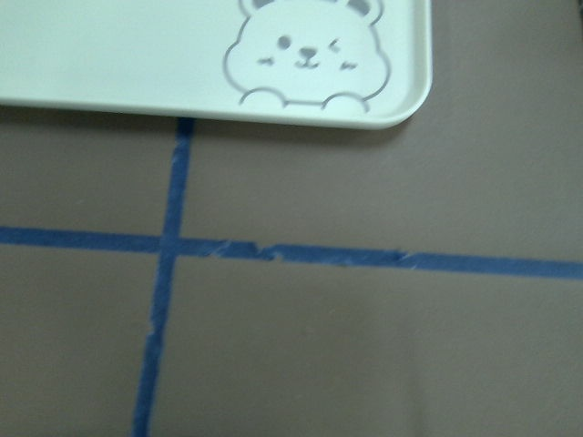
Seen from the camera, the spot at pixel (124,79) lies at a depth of 9.8 inches.
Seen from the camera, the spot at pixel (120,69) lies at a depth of 9.9 inches.
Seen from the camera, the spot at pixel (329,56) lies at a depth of 10.0 inches.
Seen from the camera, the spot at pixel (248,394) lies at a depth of 8.5 inches.
